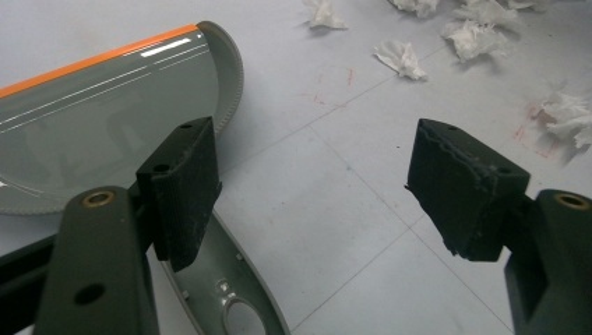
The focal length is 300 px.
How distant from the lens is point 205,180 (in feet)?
0.32

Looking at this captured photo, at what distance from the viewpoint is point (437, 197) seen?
95 mm

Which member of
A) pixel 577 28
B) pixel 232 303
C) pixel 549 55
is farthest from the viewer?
pixel 577 28

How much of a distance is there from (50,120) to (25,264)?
0.18 m

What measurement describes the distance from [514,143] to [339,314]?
0.563 feet

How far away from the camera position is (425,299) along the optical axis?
0.15 m

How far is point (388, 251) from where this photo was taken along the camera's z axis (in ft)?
0.55

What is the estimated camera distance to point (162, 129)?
0.20 m

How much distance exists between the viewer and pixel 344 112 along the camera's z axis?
219 mm

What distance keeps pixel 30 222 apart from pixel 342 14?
0.28 m

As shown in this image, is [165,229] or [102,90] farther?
[102,90]

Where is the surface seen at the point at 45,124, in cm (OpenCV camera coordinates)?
(-16.4, -2.8, 19.6)

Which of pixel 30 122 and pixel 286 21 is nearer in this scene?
pixel 30 122

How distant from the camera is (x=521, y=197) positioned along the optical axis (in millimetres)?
75

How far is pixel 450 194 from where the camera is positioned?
8.9 centimetres

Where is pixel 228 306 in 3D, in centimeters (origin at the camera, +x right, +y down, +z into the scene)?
(-2.8, 5.8, 12.5)

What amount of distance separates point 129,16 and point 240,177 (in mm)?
195
